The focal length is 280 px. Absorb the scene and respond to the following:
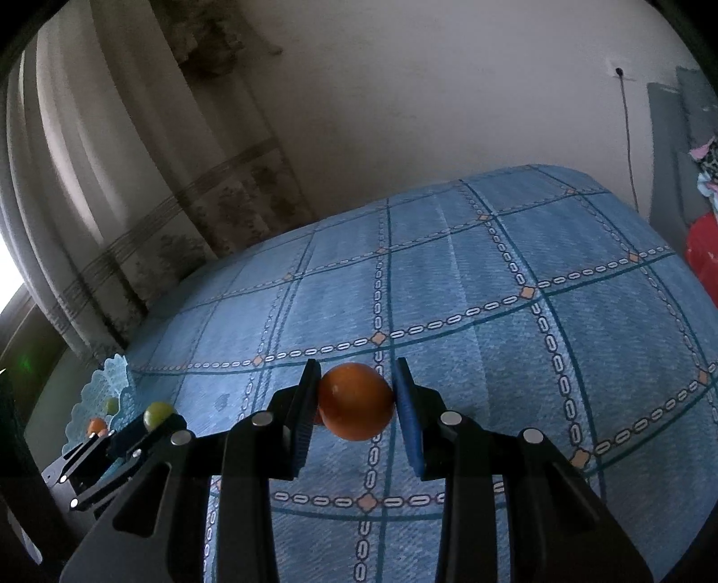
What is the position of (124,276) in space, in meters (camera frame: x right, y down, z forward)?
(-0.479, -0.042, 0.422)

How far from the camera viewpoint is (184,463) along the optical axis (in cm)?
5.2

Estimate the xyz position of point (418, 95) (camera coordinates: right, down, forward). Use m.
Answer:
(0.221, -0.718, 0.778)

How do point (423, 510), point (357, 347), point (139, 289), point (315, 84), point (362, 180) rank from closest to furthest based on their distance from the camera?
point (423, 510), point (357, 347), point (139, 289), point (315, 84), point (362, 180)

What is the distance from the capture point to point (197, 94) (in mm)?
676

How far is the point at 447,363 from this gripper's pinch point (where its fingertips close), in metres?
0.084

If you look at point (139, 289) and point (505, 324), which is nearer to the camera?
point (505, 324)

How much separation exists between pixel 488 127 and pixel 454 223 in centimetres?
82.4

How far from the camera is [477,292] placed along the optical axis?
21.3 cm

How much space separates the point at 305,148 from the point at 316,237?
0.746m

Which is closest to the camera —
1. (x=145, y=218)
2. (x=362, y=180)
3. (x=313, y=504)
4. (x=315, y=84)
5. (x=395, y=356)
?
(x=313, y=504)

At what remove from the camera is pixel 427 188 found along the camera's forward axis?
411 mm

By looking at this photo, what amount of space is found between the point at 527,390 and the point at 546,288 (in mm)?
87

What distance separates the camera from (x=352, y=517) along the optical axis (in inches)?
5.03

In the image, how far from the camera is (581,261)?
17.9 centimetres

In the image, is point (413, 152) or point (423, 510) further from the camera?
point (413, 152)

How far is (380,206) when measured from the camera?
0.425 m

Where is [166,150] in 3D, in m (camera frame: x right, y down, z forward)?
(-0.483, -0.372, 0.507)

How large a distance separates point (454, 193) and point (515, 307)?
9.10 inches

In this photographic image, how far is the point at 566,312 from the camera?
158 millimetres

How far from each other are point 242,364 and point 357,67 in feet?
3.325

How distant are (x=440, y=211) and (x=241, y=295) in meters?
0.295

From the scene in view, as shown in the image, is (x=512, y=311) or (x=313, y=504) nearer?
(x=313, y=504)

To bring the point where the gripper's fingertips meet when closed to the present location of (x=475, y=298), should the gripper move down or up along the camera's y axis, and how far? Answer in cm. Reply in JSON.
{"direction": "up", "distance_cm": 3.5}

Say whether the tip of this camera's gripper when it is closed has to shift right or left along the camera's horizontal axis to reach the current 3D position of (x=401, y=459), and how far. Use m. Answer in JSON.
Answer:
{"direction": "right", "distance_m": 0.027}

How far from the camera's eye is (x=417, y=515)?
0.117 m

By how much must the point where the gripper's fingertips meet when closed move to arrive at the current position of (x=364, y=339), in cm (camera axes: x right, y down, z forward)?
(0.6, 0.0, 10.3)
